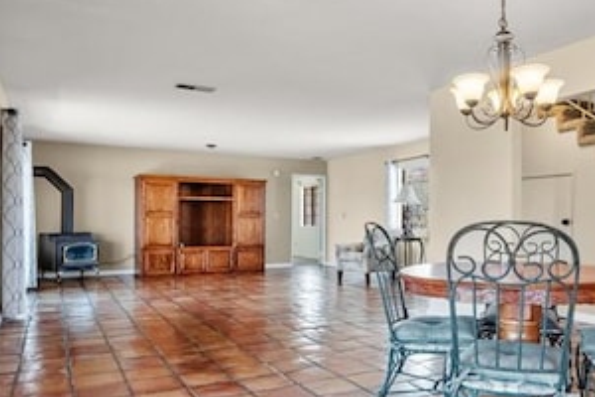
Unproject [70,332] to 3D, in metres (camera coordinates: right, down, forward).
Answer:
(-1.91, 1.17, 5.05)

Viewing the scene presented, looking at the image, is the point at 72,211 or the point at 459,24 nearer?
the point at 459,24

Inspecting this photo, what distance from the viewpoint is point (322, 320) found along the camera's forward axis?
5309 millimetres

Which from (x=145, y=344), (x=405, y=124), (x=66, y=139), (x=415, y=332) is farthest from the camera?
(x=66, y=139)

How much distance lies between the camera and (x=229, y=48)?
4567mm

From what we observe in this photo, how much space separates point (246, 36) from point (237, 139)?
5051mm

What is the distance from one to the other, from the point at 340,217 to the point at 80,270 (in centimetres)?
479

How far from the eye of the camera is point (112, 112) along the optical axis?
728 cm

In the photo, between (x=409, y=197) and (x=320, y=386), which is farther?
(x=409, y=197)

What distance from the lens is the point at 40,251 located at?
984 centimetres

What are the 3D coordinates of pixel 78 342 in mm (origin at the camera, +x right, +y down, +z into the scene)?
(-1693, 1154, 4632)

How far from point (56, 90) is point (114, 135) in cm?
301

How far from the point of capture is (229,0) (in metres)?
3.60

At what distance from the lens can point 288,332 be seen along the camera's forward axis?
15.7 ft

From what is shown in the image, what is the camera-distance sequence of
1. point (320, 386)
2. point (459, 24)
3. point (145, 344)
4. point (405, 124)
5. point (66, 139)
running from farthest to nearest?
point (66, 139) → point (405, 124) → point (145, 344) → point (459, 24) → point (320, 386)

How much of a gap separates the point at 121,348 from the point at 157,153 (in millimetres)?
6739

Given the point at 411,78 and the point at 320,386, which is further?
the point at 411,78

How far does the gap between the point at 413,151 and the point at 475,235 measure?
4355 mm

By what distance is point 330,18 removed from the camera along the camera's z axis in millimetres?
3797

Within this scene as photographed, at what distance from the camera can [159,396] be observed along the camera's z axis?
3154mm

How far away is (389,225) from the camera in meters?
9.85

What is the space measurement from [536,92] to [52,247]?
8.69 m

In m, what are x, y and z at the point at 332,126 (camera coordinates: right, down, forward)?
(0.54, -1.01, 7.78)
